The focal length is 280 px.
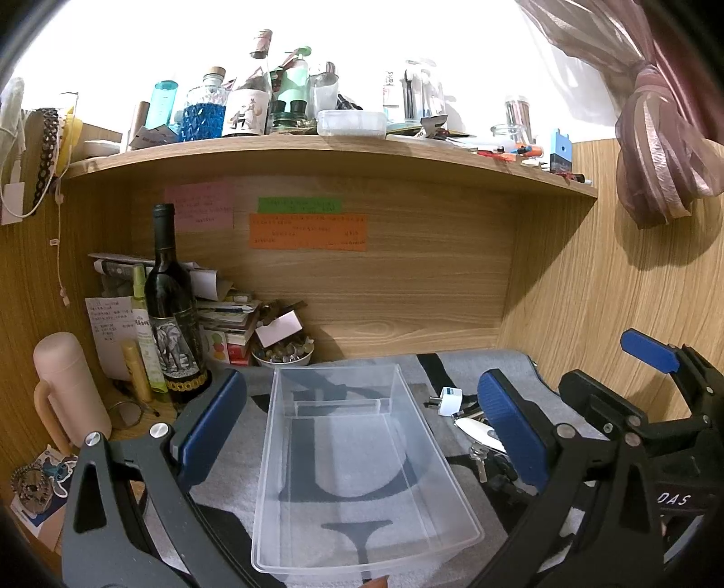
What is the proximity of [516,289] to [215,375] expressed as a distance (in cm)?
57.7

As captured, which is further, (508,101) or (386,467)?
(508,101)

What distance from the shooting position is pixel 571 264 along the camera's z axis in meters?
0.36

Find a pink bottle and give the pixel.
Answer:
[73, 398]

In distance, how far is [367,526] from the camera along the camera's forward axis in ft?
0.64

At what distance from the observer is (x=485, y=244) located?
1.690 ft

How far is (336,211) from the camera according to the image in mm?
460

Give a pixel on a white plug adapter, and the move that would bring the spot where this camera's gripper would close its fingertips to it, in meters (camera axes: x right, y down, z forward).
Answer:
(448, 400), offset (0.122, 0.116, 0.225)

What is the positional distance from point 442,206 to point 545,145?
0.23 metres

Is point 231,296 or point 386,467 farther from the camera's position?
point 231,296

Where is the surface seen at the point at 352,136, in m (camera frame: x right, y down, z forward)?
(-0.009, -0.146, 0.231)

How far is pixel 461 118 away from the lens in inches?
17.85

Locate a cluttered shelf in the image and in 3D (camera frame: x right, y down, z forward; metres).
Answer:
(317, 149), at (-0.041, -0.134, 0.234)

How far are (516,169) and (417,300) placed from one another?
0.32 metres

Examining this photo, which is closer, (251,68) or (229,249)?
(251,68)

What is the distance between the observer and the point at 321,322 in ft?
1.68

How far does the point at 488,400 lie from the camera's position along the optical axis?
0.10 m

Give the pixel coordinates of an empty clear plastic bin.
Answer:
(362, 462)

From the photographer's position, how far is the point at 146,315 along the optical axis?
294 mm

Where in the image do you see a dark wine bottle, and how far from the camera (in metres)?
(174, 317), 0.280 metres

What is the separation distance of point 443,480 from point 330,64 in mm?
508

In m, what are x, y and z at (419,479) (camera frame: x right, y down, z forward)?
(0.063, 0.202, 0.248)
